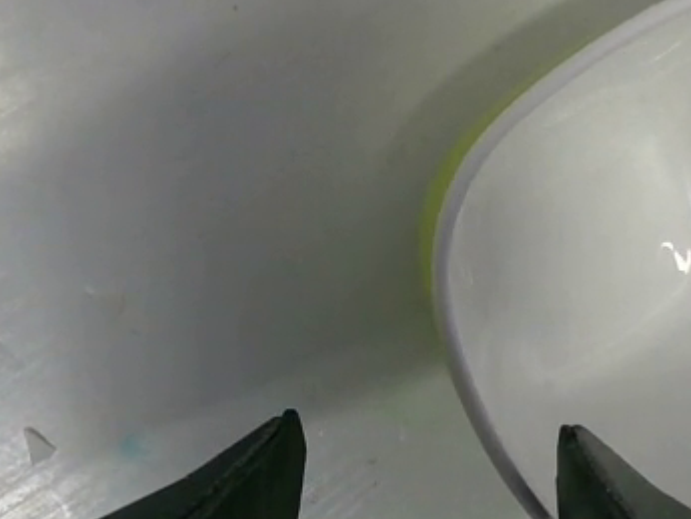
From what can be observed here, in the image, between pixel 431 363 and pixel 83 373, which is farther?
pixel 431 363

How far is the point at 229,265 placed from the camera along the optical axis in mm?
159

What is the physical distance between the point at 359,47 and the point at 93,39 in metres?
0.05

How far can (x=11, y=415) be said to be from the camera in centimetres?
15.4

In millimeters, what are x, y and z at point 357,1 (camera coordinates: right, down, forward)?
(3, -48, 155)

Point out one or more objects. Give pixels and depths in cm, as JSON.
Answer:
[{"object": "table", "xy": [121, 101], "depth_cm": 14.8}, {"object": "white squarish bowl", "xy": [685, 241], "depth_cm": 18.7}]

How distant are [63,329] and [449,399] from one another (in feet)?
0.27

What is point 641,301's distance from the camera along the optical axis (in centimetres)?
18.7

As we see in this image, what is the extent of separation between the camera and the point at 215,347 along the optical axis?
6.39 inches

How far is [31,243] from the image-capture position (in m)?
0.15

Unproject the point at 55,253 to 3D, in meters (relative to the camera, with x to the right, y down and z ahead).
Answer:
(-0.052, -0.001, 0.150)

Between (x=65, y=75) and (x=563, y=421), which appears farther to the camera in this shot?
(x=563, y=421)

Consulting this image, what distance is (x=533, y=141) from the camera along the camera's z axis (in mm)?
171

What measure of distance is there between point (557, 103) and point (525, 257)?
0.03m

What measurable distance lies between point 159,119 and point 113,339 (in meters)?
0.04

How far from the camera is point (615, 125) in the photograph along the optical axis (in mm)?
175

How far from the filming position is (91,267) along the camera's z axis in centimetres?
15.3
